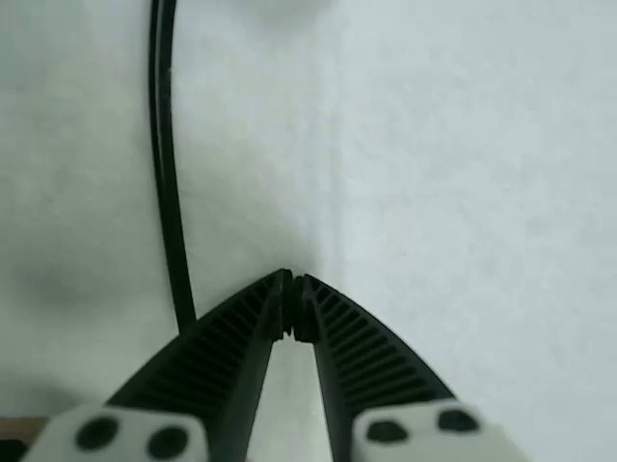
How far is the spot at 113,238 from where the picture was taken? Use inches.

4.5 in

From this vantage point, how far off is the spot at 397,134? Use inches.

4.4 in

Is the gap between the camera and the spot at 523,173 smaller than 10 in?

Yes

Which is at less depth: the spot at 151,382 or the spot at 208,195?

The spot at 151,382

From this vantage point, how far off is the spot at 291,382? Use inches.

5.4 in

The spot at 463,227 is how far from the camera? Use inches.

4.8 in

